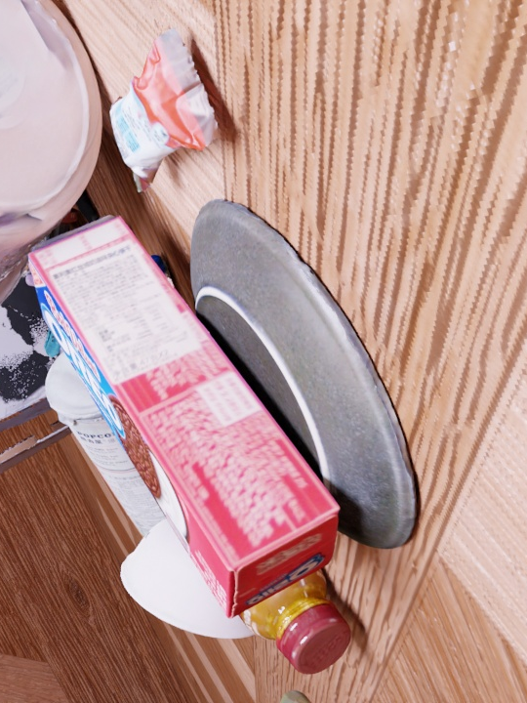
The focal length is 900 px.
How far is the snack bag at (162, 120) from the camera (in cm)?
38.1
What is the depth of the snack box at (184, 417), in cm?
43.1
